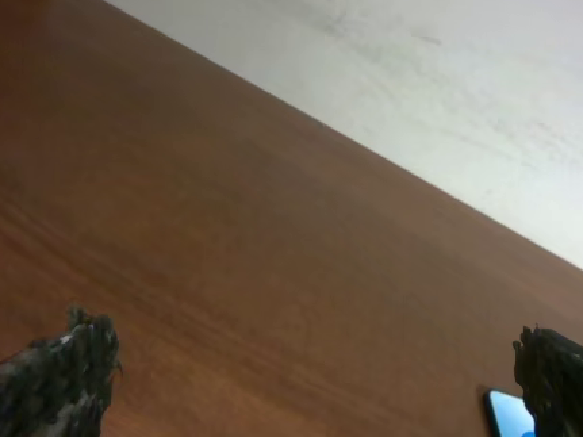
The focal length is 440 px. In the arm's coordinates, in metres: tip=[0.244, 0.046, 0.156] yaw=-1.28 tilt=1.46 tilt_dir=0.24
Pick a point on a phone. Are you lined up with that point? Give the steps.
Phone: at (503, 405)
Going straight down, the gripper lands: below the picture
Error right in the picture ≈ 0.228 m
Error up in the picture ≈ 0.136 m
Picture right, in the arm's axes = (cos(yaw), sin(yaw)) = (cos(-1.28), sin(-1.28)) = (0.287, -0.958)
Picture up, in the arm's axes = (-sin(yaw), cos(yaw)) = (0.958, 0.287)
Move = error right × picture right + error up × picture up = 0.228 × (0.287, -0.958) + 0.136 × (0.958, 0.287) = (0.196, -0.179) m
New position = tip + move = (0.244, 0.046) + (0.196, -0.179) = (0.440, -0.133) m
Length of the move = √(0.196² + (-0.179)²) = 0.265 m
Lined up (within 0.02 m)? 0.265 ≥ 0.02, so no
